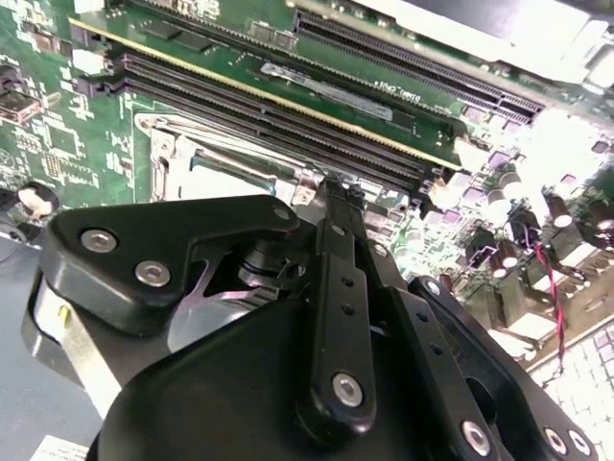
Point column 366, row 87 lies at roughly 14.2 centimetres from the camera.
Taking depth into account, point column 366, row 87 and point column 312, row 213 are 5.2 centimetres apart.
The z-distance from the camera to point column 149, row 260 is 7.4 centimetres.
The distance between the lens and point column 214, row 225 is 9.3 centimetres.
